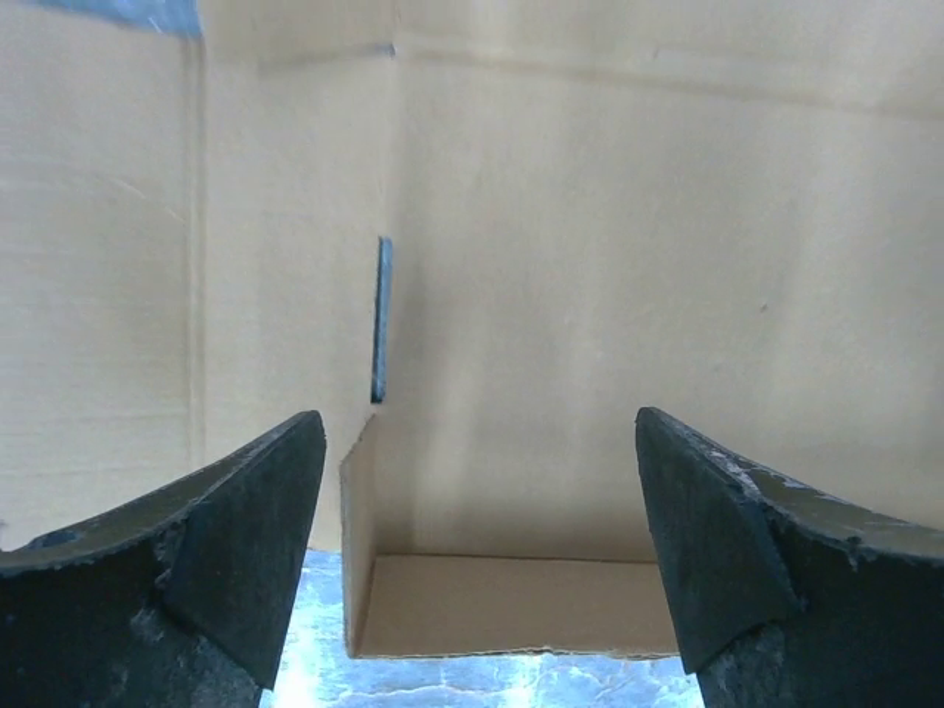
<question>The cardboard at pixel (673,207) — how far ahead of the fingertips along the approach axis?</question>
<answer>around 89 mm</answer>
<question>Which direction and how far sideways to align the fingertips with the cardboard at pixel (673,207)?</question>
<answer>72 mm right</answer>
